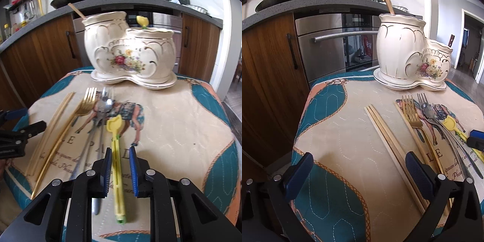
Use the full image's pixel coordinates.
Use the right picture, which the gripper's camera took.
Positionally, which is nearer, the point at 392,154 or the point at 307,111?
the point at 392,154

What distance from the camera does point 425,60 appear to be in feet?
0.55

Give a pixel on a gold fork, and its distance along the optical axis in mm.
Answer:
[413,119], 171 mm

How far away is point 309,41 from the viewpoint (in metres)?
0.33

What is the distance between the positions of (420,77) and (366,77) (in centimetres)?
12.5

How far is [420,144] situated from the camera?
13.8 centimetres

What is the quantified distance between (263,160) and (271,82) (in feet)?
1.48

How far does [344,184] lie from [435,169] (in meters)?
0.11

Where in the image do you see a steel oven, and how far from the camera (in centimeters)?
(330, 48), 40.9 centimeters

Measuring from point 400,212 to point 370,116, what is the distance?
136 mm

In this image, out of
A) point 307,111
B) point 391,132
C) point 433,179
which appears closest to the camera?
point 433,179

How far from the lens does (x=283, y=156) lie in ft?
1.78

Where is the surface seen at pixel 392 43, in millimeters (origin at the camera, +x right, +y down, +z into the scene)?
(48, -124, 147)

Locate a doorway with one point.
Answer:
[475,46]

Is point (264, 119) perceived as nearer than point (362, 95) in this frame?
No

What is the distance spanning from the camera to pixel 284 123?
0.45 m

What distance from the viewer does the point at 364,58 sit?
572 millimetres

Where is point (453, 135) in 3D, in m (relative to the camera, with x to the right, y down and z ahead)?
(0.150, 0.023, 0.146)

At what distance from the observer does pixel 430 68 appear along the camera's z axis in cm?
17.9

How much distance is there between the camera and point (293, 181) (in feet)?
0.21
